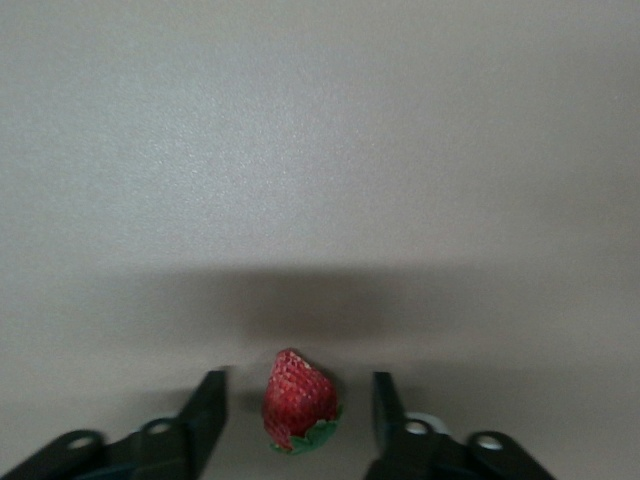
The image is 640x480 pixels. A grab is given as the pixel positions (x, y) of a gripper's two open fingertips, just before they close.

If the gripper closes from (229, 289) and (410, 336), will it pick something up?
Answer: No

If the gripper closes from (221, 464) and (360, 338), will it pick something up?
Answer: Yes

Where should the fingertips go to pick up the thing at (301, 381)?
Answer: [[233, 411], [362, 384]]

